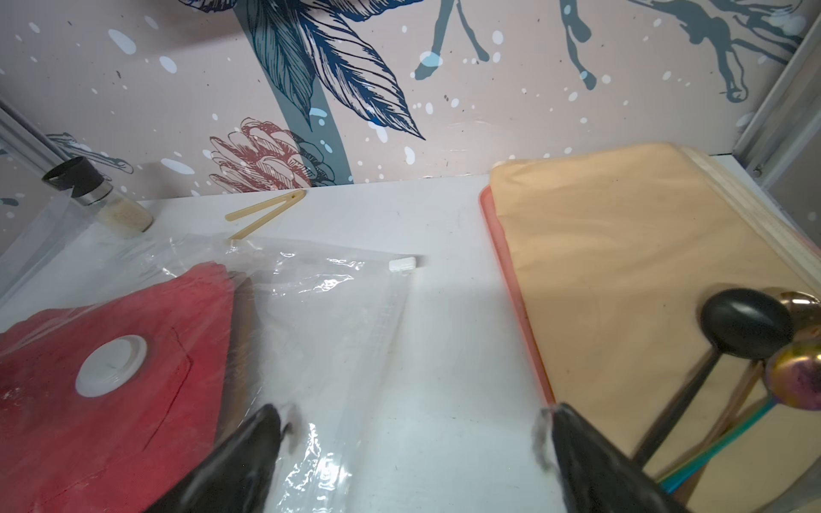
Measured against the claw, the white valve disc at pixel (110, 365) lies left.
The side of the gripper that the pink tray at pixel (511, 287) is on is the right.
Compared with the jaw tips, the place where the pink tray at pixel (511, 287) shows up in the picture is higher.
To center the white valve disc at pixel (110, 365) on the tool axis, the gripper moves 273 mm left and 112 mm down.
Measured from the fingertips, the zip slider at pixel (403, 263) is 269 mm away.
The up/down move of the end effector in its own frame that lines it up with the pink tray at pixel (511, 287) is 80 mm down.
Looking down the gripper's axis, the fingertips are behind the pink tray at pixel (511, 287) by 200 mm.
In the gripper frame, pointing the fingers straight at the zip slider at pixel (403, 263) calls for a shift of 14 mm left and 84 mm down.
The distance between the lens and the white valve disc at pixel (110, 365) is 258 mm.
